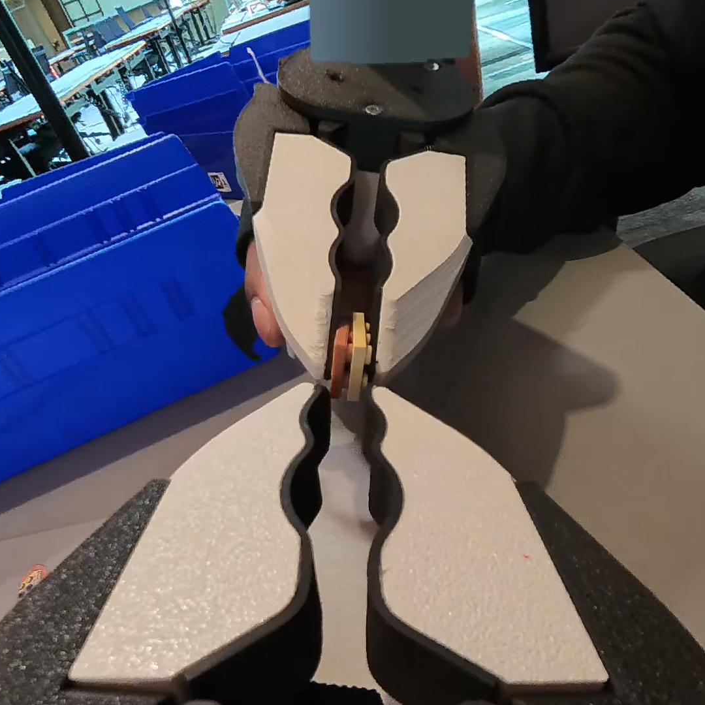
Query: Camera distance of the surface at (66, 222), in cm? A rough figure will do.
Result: I'd estimate 44 centimeters.
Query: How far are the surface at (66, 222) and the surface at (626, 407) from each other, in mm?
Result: The distance is about 423 millimeters.
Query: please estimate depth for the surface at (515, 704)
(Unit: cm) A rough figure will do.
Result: Estimated at 6 centimeters.
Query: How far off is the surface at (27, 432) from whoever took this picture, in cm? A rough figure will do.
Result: Close to 30 centimeters.
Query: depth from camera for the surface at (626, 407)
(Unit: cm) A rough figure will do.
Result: About 23 centimeters.
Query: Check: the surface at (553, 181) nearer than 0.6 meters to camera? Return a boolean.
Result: True
